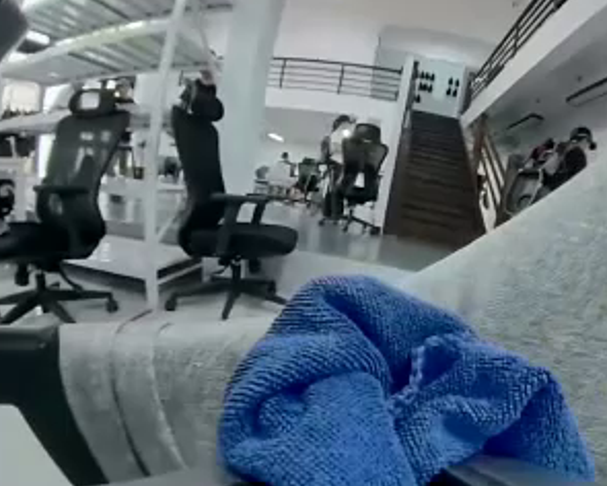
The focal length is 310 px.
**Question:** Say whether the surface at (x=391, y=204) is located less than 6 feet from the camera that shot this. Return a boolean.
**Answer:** False

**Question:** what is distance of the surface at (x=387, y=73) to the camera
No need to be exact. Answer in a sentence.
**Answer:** The z-distance from the camera to the surface at (x=387, y=73) is 26 feet.

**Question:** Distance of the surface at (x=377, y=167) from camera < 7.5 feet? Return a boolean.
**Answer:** False

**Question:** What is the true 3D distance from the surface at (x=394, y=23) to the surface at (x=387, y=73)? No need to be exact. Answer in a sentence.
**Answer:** In the real scene, the surface at (x=394, y=23) and the surface at (x=387, y=73) are separated by 5 feet, point to point.

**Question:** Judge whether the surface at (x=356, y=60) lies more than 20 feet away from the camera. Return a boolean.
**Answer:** True

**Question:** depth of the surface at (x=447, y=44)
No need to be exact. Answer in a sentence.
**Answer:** The depth of the surface at (x=447, y=44) is 25 feet.

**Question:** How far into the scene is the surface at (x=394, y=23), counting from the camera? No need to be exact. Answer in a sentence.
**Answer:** The camera is separated from the surface at (x=394, y=23) by 25 feet.

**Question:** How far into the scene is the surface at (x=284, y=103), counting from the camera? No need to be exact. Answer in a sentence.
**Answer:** The surface at (x=284, y=103) is at a depth of 28 feet.

